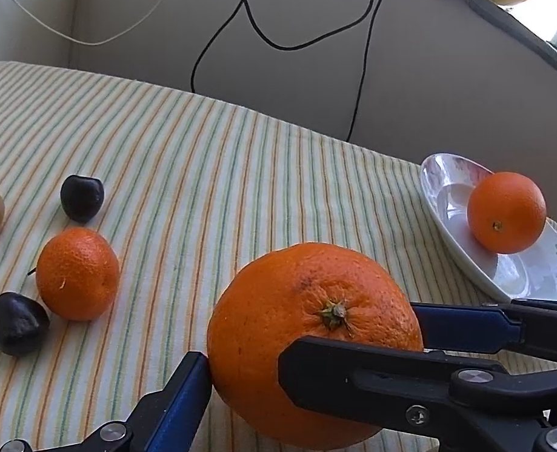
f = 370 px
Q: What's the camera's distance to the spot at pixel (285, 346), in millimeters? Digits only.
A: 95
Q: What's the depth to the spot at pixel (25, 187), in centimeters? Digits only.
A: 18
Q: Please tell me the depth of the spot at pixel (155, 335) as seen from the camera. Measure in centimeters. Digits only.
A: 15
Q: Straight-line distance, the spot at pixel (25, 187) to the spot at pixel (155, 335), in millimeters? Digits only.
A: 119
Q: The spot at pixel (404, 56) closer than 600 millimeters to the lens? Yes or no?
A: yes
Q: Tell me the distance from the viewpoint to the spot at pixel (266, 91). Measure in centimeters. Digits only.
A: 48
